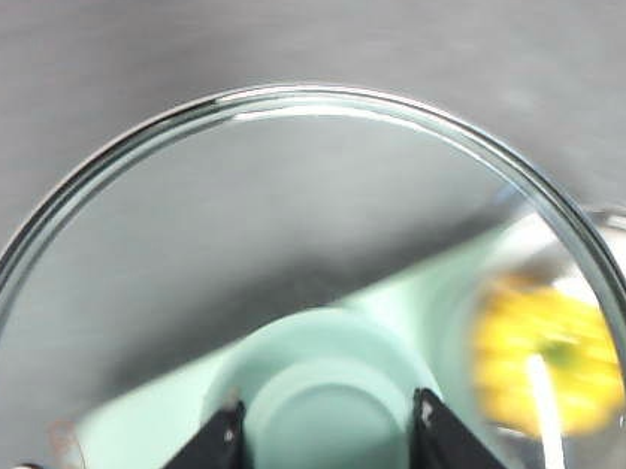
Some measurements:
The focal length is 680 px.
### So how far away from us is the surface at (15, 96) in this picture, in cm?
Roughly 49.0cm.

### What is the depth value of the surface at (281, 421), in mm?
Around 105mm.

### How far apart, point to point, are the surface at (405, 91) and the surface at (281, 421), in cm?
approx 43.5cm

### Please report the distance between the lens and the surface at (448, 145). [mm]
Depth: 162mm.

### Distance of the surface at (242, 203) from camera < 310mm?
no

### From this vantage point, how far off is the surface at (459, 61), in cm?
52.3cm, roughly.

